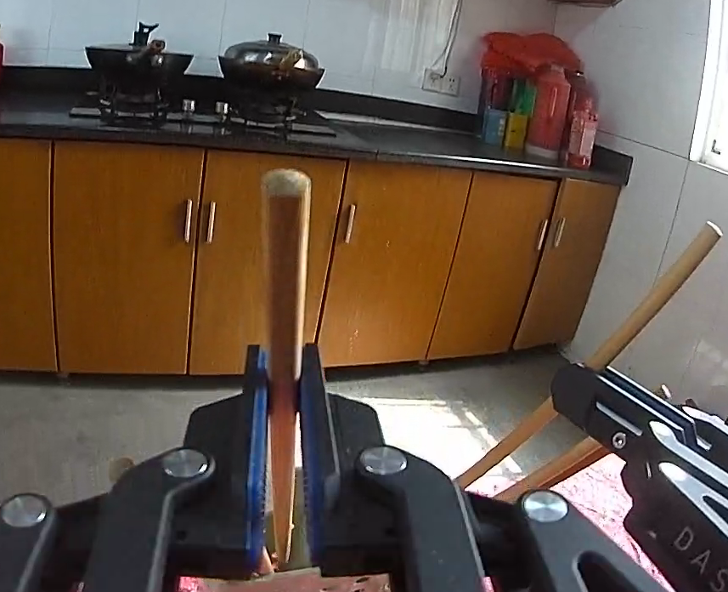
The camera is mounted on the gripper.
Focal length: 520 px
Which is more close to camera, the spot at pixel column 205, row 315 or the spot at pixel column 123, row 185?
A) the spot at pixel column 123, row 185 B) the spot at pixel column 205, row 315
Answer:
A
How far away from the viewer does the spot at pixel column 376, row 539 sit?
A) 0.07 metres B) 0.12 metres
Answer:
A
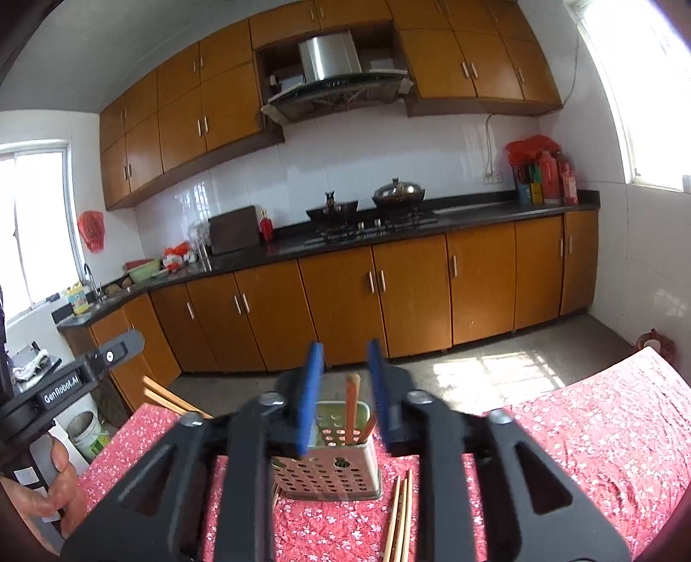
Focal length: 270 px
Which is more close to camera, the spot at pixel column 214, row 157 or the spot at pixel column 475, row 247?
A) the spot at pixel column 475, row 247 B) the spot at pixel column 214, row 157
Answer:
A
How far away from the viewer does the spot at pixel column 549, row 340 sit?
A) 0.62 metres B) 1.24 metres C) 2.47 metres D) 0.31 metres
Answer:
B
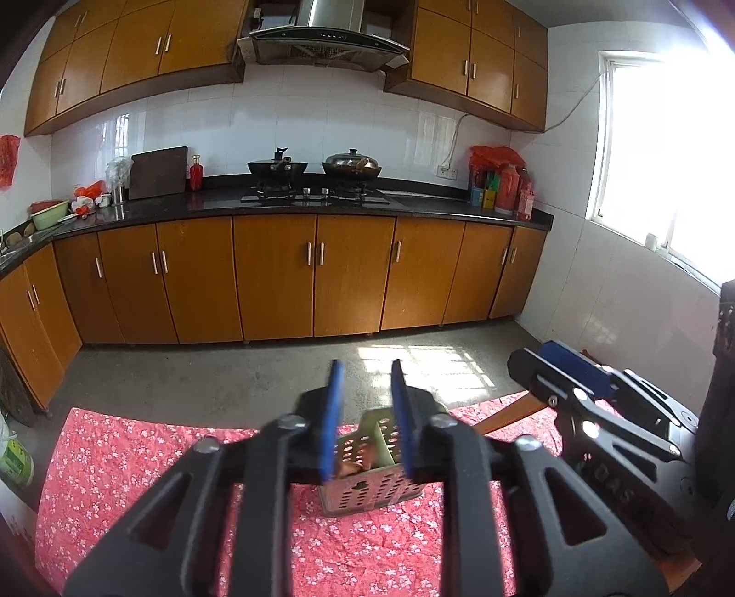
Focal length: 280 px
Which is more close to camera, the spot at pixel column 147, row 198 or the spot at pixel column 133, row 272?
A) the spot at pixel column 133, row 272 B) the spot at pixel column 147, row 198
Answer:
A
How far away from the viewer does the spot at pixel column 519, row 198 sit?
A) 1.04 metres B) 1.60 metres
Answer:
B
